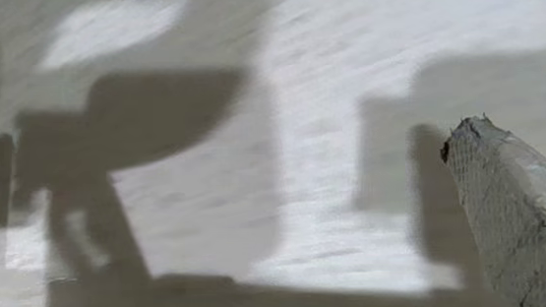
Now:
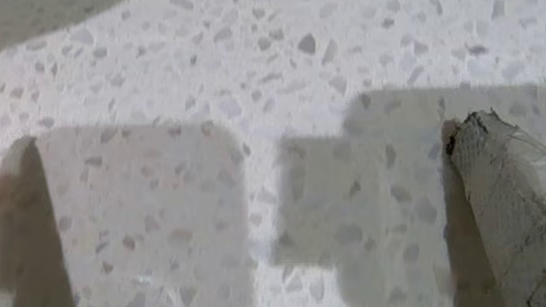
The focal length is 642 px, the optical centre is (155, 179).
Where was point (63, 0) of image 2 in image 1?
[144, 128]
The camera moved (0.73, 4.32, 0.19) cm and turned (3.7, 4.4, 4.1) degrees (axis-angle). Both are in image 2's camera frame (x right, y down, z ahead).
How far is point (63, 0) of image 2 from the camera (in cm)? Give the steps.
Match in image 1: (144, 128)
Lens distortion: small
With the camera's turn undone = (144, 128) rotated by (-3.7, -4.4, -4.1) degrees = (93, 172)
Disparity in y = 172 - 0 = 172 px
Pixels from centre = 172 - 179 = -7 px
Depth = (focal length · move down - pixels from centre · move ahead) / disparity = (642 · 4.32 - (-7) · 0.19) / 172 = (2773.44 - (-1.33)) / 172 = 2774.77 / 172 = 16.1 cm
